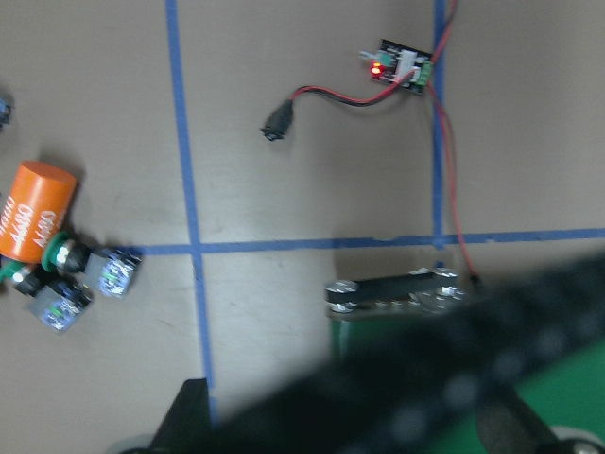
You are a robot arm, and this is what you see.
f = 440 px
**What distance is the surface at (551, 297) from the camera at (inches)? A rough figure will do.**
About 7 inches from the camera.

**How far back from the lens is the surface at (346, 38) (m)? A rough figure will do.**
The depth is 0.39 metres.

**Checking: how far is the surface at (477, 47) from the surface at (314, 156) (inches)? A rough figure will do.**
I'd say 7 inches.

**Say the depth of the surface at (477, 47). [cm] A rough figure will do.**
It's 40 centimetres away.

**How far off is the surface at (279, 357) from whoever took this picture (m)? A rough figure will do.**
Somewhere near 0.45 metres.

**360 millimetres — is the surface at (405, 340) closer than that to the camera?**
Yes.

